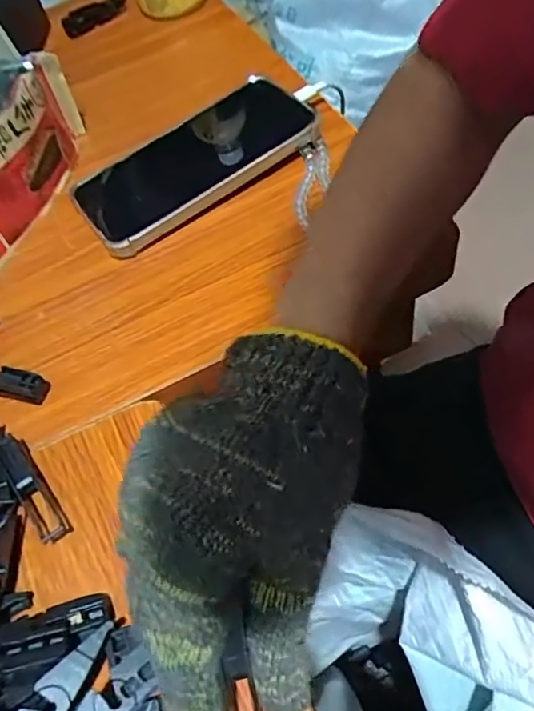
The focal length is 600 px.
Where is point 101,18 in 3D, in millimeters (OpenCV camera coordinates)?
(-159, -320, 605)

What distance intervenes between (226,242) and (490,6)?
0.190 metres

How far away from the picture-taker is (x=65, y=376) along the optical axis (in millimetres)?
349

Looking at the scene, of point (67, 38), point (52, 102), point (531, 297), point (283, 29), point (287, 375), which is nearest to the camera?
point (287, 375)

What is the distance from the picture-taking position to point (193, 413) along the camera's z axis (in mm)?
222

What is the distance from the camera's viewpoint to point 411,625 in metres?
0.345

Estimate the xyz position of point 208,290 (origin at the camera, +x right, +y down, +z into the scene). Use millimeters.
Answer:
(-36, -39, 373)

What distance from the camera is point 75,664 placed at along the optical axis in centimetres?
22.8

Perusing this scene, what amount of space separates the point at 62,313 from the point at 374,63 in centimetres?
79.0

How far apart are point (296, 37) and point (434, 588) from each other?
92.3cm

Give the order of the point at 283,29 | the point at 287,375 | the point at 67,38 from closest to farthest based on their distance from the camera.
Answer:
the point at 287,375 → the point at 67,38 → the point at 283,29

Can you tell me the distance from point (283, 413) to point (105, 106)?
1.333 feet

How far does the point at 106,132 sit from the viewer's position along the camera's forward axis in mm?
491

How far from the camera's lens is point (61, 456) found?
0.314 m

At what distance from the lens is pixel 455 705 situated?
0.408 meters

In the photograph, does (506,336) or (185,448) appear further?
(506,336)

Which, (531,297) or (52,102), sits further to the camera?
(52,102)

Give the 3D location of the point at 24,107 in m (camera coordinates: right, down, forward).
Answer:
(-0.158, -0.160, 0.406)

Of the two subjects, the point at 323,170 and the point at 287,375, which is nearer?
the point at 287,375

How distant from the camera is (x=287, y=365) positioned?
223mm

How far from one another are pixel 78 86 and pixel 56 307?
0.823 feet

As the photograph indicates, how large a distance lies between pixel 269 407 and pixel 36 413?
180 mm

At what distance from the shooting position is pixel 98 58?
56.5 cm
